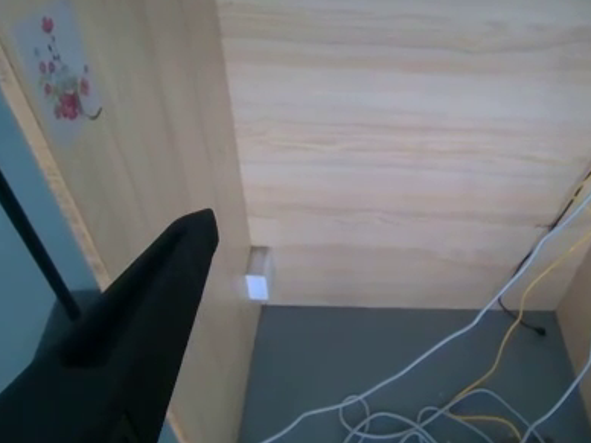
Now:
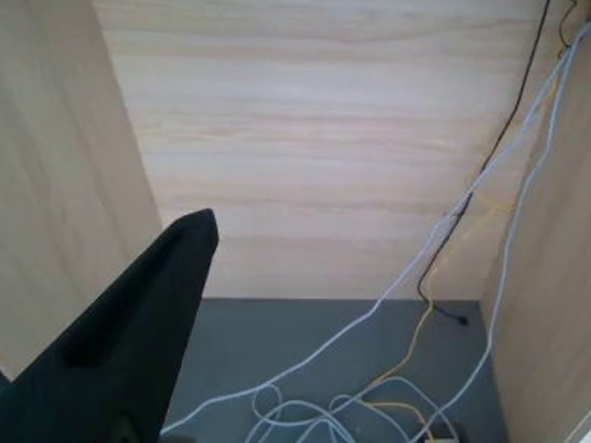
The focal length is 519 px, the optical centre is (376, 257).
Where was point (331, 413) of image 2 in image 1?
[420, 426]
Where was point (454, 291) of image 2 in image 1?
[537, 302]
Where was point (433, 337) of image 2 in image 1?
[514, 347]
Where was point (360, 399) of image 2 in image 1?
[448, 412]
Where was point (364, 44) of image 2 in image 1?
[487, 55]
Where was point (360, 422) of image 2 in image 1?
[450, 435]
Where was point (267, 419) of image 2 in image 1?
[357, 431]
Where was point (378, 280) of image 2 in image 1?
[463, 290]
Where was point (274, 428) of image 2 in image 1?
[365, 441]
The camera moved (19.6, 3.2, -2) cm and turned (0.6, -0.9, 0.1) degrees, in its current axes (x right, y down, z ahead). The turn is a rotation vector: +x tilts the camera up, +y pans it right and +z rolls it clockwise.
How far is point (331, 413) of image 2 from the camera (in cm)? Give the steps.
In image 1: (420, 426)
Lens distortion: small
With the camera's turn undone = (420, 426) rotated by (-0.6, 0.9, -0.1) degrees = (429, 432)
Shift in x = 429 - 331 = 98 px
Pixels from centre = 429 - 376 = 53 px
Depth = (focal length · move right - pixels from centre · move ahead) / shift = (519 · 19.6 - 53 · (-2)) / 98 = (10172.4 - (-106)) / 98 = 10278.4 / 98 = 104.9 cm
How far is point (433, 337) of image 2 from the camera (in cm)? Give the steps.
In image 1: (514, 347)
Lens distortion: small
With the camera's turn undone = (514, 347) rotated by (-0.6, 0.9, -0.1) degrees = (523, 353)
Shift in x = 523 - 433 = 90 px
Pixels from centre = 523 - 376 = 147 px
Depth = (focal length · move right - pixels from centre · move ahead) / shift = (519 · 19.6 - 147 · (-2)) / 90 = (10172.4 - (-294)) / 90 = 10466.4 / 90 = 116.3 cm
